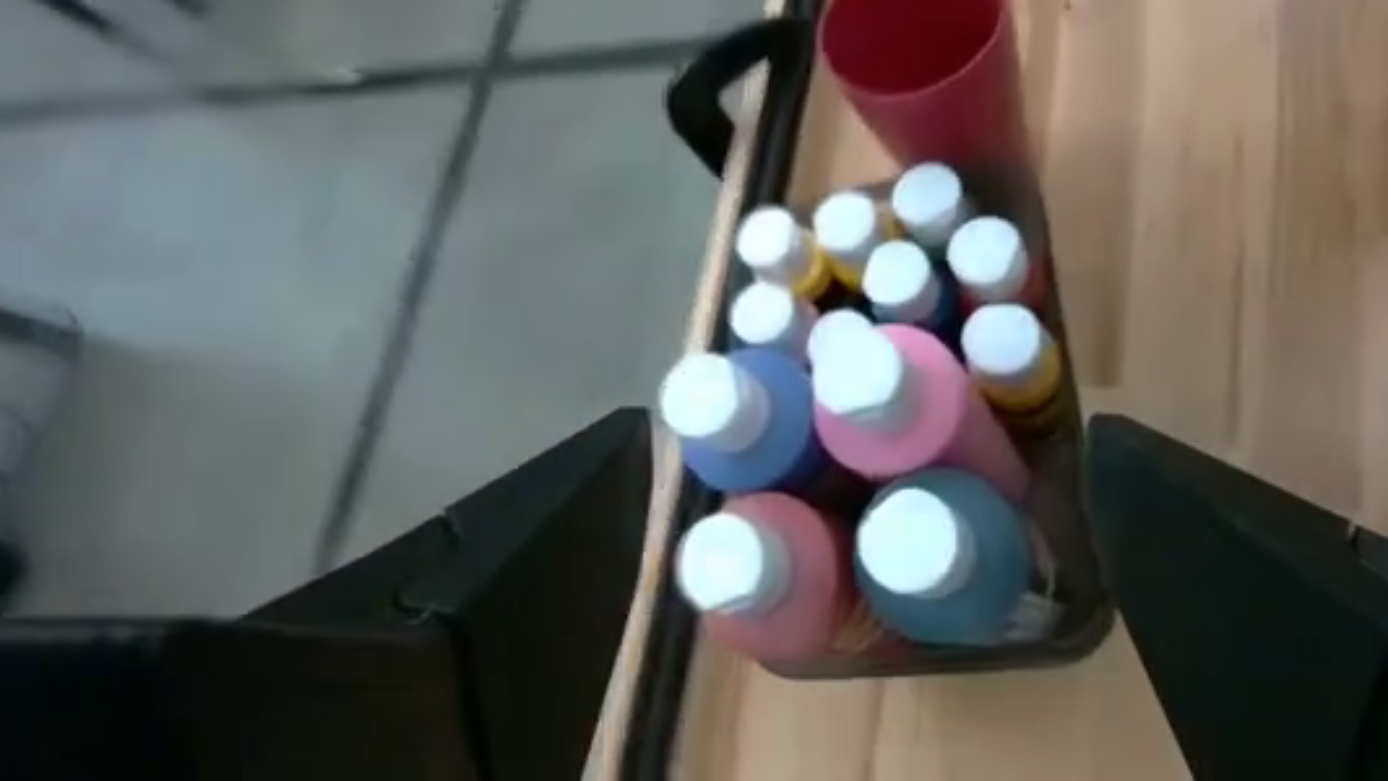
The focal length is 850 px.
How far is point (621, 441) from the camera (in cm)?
9.5
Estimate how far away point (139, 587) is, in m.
1.865
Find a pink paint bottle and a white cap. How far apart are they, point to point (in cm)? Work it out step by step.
Pink paint bottle: at (902, 415), depth ≈ 24.1 cm
White cap: at (912, 532), depth ≈ 21.8 cm
Difference across the image ≈ 2.8 cm
Depth difference = 24.1 - 21.8 = 2.3 cm
Total distance = √(difference across the image² + depth difference²) = √(2.8² + 2.3²) = 3.6 cm
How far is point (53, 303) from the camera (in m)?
2.463
